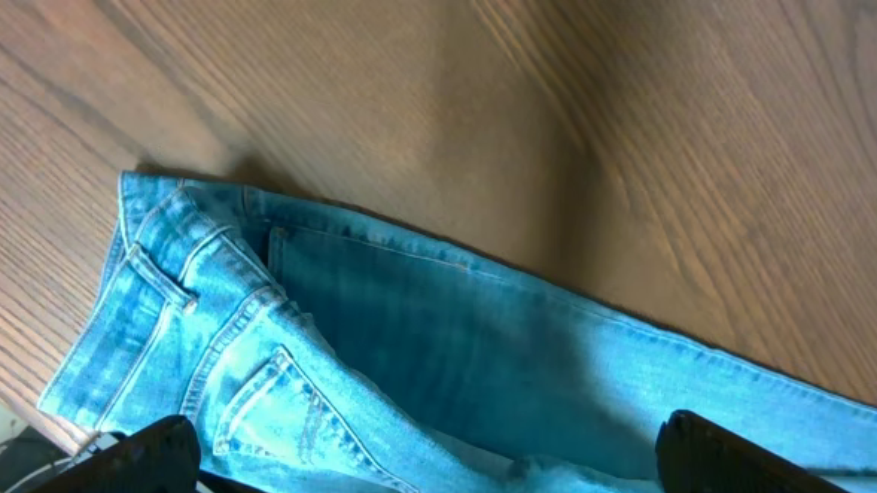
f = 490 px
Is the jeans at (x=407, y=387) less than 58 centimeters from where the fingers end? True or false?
True
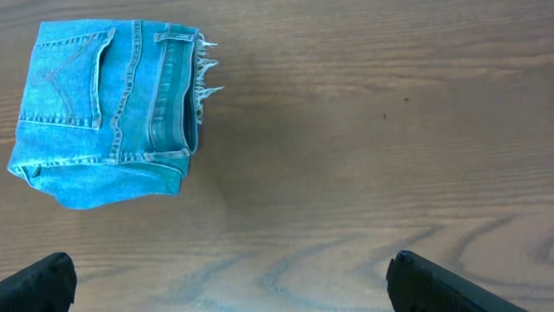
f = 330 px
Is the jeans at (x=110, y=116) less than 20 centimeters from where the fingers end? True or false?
False
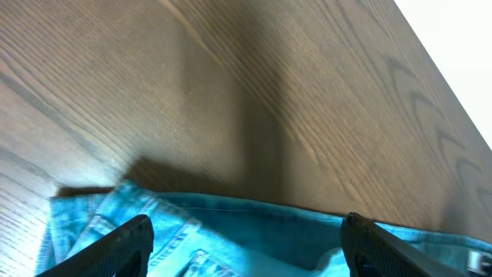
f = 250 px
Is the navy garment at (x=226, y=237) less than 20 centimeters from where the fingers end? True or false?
False
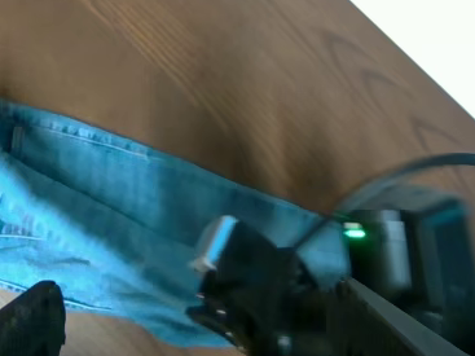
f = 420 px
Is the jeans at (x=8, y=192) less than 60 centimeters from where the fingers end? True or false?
True
